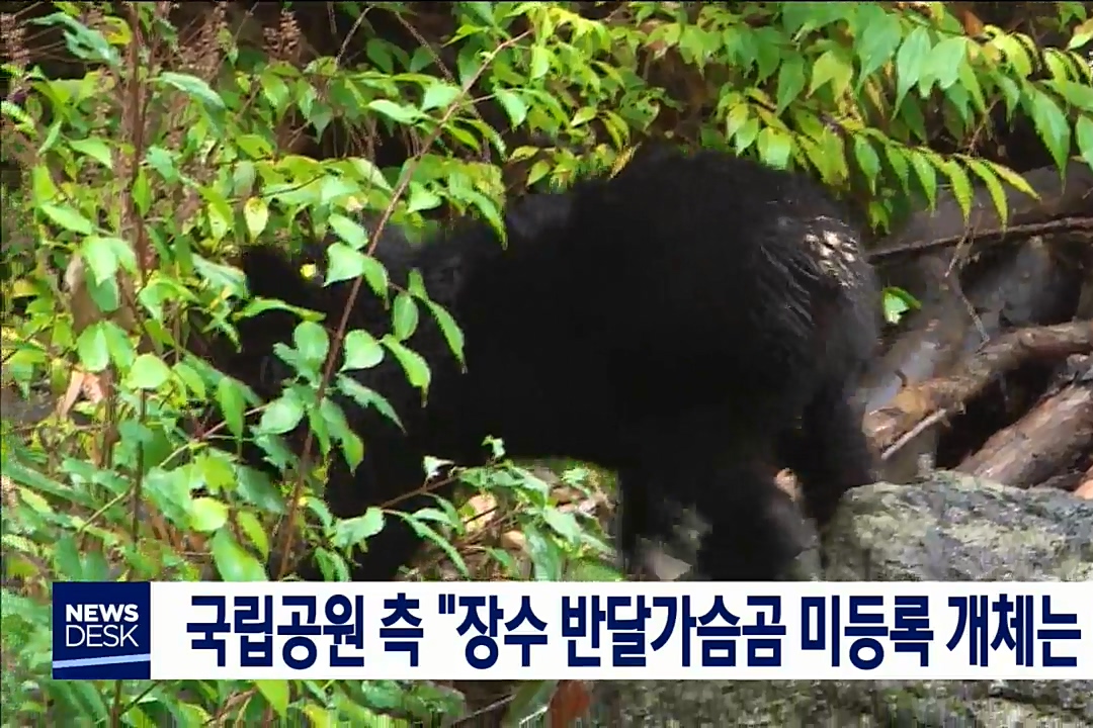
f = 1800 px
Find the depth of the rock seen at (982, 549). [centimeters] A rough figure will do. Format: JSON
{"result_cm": 344}
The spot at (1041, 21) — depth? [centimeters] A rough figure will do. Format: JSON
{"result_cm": 346}
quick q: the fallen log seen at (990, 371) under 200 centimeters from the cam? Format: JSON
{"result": false}
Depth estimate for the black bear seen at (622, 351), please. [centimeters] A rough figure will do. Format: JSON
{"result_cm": 341}
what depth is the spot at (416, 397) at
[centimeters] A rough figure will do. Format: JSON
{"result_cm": 338}
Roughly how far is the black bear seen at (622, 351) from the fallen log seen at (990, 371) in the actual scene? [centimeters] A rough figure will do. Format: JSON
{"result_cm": 74}
